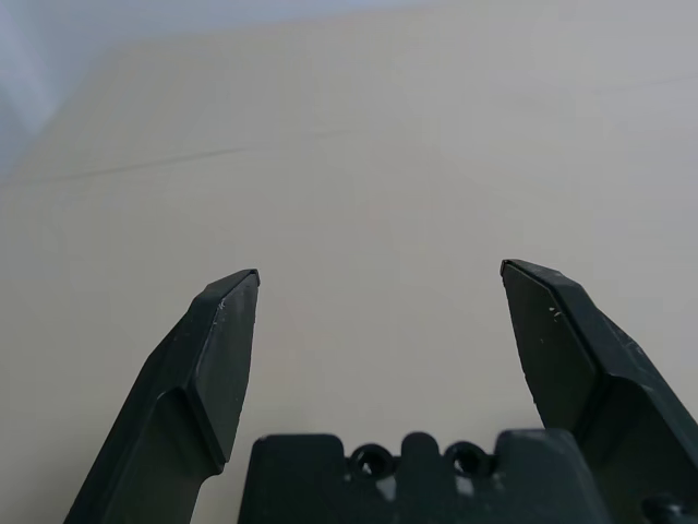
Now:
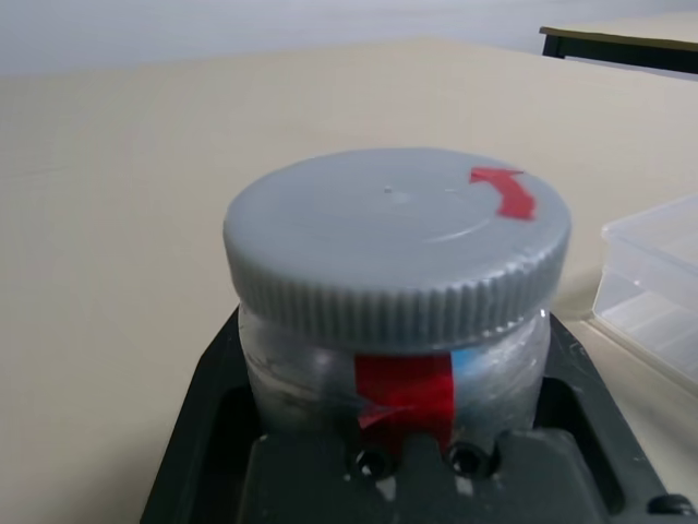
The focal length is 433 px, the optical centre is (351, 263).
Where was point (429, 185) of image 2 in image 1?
out of view
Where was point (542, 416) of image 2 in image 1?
on the gripper
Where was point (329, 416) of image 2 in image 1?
moved
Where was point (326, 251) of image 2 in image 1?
out of view
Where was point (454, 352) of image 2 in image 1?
out of view
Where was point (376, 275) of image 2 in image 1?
out of view
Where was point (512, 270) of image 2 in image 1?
out of view
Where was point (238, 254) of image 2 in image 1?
moved
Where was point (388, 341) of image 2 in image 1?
out of view
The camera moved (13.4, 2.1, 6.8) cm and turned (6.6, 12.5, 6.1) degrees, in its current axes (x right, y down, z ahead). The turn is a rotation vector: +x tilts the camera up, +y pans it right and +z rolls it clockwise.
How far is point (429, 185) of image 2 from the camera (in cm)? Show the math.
In image 1: out of view, so can't triangulate
Estimated depth ≈ 8.5 cm
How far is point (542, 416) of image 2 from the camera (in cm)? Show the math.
In image 1: it moves with the camera, so can't triangulate
Estimated depth ≈ 8.5 cm
